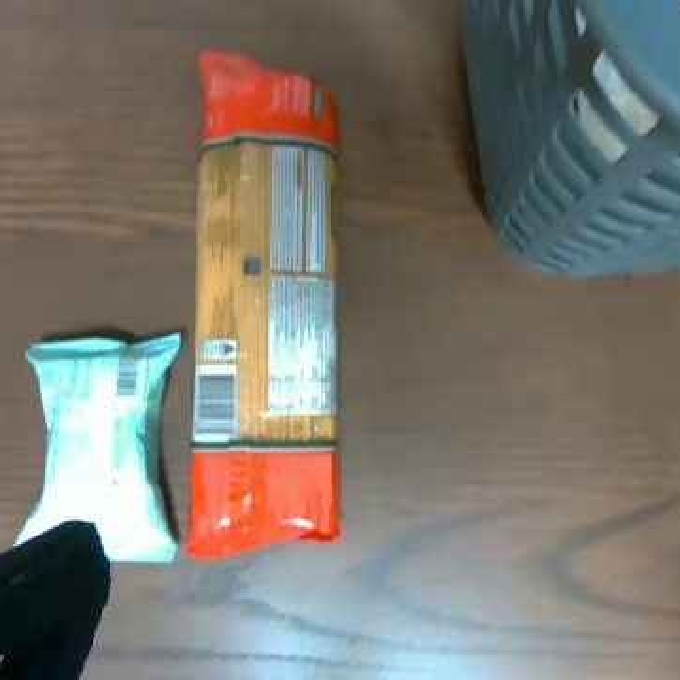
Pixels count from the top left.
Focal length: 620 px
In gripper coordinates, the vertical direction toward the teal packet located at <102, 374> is down.
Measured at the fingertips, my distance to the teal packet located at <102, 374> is 12 inches.
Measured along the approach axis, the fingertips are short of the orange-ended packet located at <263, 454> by 8 inches.
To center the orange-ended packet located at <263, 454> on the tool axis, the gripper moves 3 inches left and 5 inches down.
